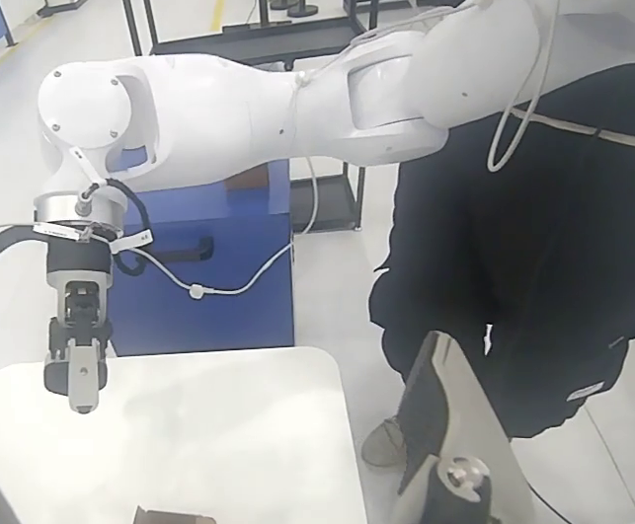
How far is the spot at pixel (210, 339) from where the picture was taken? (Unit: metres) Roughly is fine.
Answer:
0.95m
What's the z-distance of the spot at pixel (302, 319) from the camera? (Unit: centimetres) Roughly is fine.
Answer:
178cm
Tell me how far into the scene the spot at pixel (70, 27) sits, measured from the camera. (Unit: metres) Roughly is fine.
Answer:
5.28m
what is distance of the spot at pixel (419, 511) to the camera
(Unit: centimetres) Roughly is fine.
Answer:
8cm
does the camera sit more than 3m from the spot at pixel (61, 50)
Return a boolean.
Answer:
True
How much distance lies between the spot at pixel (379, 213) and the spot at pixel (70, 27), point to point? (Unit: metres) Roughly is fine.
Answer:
5.05m
